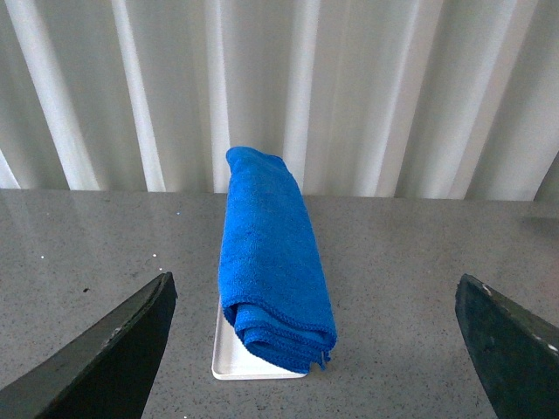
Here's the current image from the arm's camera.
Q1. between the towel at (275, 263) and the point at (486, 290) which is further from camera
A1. towel at (275, 263)

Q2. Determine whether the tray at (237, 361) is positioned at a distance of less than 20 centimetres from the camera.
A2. Nope.

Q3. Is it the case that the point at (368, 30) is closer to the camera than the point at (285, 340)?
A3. Nope.

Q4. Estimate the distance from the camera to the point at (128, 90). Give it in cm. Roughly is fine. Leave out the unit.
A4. 63

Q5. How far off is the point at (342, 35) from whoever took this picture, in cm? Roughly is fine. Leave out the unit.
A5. 58

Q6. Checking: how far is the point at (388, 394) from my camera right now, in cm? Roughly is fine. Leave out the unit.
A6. 36

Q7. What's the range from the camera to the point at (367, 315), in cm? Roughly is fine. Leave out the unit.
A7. 46

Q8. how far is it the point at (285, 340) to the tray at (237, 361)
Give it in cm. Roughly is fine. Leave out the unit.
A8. 14

